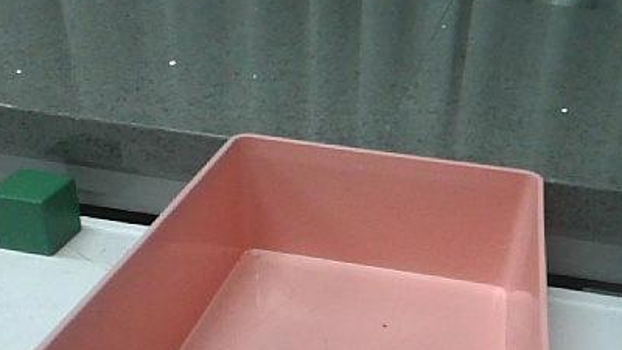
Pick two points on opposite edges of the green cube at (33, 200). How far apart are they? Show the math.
Actual span ≈ 6.6 cm
Opposite edges: (33, 171), (33, 252)
Span in pixels = 252 − 171 = 81 px
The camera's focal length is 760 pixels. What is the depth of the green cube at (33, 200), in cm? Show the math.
Distance = focal length × actual span ÷ span in pixels = 760 × 6.6 ÷ 81 = 61.9 cm
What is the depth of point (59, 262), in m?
0.605
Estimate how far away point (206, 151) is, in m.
0.617
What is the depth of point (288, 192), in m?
0.600
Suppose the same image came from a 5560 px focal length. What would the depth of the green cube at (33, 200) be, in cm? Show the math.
Distance = focal length × actual span ÷ span in pixels = 5560 × 6.6 ÷ 81 = 453.0 cm
